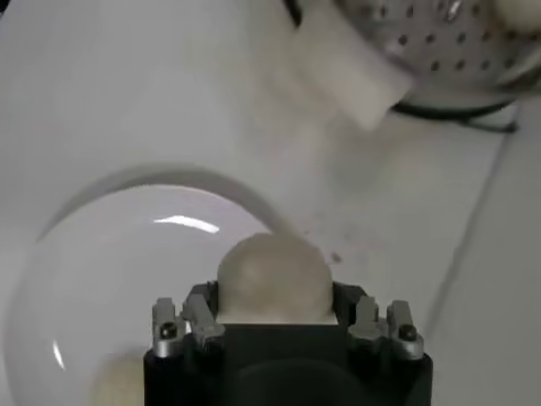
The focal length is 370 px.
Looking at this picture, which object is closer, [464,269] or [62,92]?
[62,92]

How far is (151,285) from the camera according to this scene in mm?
396

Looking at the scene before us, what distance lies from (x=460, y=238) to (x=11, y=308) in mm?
524

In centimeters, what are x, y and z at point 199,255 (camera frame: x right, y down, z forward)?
(-7.9, 5.8, 40.5)

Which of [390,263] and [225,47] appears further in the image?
[390,263]

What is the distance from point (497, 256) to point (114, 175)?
17.86 inches

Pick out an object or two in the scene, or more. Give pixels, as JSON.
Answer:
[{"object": "cream-white steamed baozi", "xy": [271, 278]}]

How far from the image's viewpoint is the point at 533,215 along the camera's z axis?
0.424m

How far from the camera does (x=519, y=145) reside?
0.480m

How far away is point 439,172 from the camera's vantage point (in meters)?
0.476

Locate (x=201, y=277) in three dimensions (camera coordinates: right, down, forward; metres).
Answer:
(-0.078, 0.083, 0.407)

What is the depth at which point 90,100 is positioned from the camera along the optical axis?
1.275 ft

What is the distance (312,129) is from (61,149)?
28.2 cm

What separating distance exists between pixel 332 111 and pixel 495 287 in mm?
279

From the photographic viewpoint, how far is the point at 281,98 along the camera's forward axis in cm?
43.3

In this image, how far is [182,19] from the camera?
410 mm

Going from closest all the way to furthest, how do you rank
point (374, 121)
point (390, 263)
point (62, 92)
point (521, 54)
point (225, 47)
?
point (374, 121), point (521, 54), point (62, 92), point (225, 47), point (390, 263)

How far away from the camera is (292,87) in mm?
436
